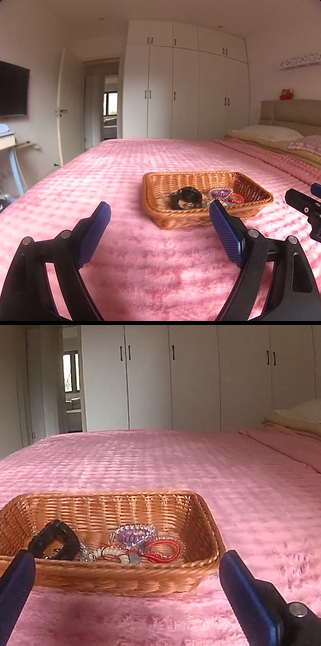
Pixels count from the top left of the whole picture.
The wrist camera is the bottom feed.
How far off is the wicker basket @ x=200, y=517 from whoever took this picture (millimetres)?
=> 341 millimetres.
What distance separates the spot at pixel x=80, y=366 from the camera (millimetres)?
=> 2016 millimetres.
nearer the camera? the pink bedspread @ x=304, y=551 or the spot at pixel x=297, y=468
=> The pink bedspread @ x=304, y=551.
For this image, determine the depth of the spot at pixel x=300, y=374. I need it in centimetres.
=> 205.3 centimetres.
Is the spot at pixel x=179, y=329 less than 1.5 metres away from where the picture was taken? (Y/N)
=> N.
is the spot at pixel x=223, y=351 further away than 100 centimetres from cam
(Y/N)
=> Y.
